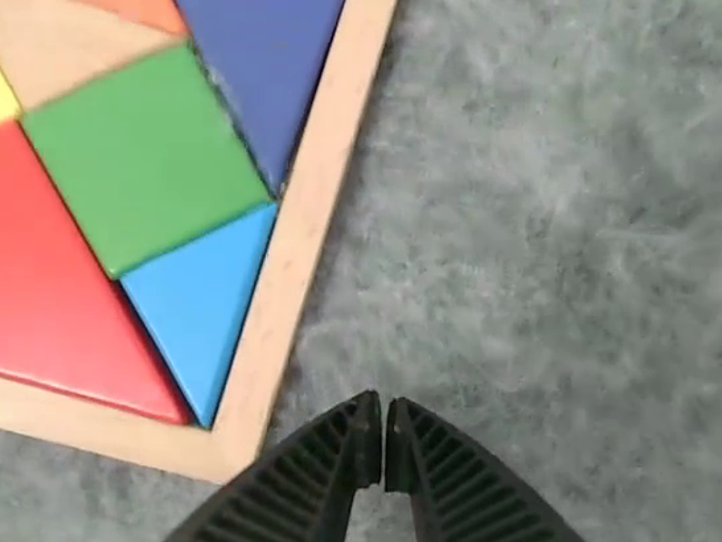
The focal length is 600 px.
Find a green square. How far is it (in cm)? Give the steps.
Position in the image: (146, 159)
Edges: (102, 77), (188, 241)
Span in the image = sqrt((188 - 102)^2 + (241 - 77)^2) = 185 px
Physical span ≈ 3.7 cm
Depth = focal length * physical span / span in the image = 600 * 3.7 / 185 = 12.0 cm
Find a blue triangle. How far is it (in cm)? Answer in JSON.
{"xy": [191, 294], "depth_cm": 12.5}
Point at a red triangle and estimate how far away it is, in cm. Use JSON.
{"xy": [66, 333], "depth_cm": 12.1}
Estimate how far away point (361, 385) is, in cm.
13.9
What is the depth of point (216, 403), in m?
0.127
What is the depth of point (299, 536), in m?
0.088
